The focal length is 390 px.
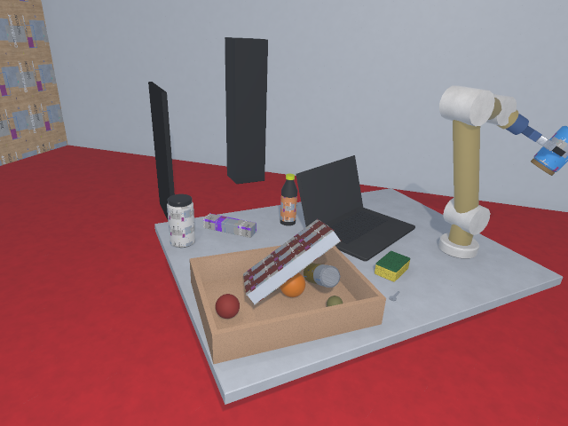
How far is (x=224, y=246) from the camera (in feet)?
4.069

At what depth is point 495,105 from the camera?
1152 mm

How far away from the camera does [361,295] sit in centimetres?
98.3

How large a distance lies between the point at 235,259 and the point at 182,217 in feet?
0.770

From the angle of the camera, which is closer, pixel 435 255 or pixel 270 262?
pixel 270 262

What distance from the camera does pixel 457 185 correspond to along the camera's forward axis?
1157 mm

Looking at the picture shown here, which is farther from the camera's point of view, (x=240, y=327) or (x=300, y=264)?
(x=300, y=264)

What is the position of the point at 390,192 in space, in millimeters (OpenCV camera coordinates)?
(473, -92, 1744)

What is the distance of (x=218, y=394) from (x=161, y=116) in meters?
1.634

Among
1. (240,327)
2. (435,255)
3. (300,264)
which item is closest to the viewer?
(240,327)

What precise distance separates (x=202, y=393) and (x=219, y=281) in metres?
0.642

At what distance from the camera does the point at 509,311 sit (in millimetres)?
1987

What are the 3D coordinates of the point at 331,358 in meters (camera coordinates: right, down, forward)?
(0.100, 0.309, 0.835)

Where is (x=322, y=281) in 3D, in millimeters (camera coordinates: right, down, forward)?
(92, 165, 945)

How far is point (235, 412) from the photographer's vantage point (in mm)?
1395

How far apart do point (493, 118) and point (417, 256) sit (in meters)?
0.490

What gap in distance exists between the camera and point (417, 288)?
107.4 centimetres

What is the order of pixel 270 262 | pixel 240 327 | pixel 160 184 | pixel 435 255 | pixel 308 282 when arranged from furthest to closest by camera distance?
pixel 160 184 > pixel 435 255 > pixel 308 282 > pixel 270 262 > pixel 240 327

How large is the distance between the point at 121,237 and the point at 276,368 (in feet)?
6.584

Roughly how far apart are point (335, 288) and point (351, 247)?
22.9cm

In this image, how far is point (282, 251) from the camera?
1.004m

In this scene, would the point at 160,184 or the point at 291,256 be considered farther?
the point at 160,184

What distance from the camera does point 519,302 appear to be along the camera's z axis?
2.066m
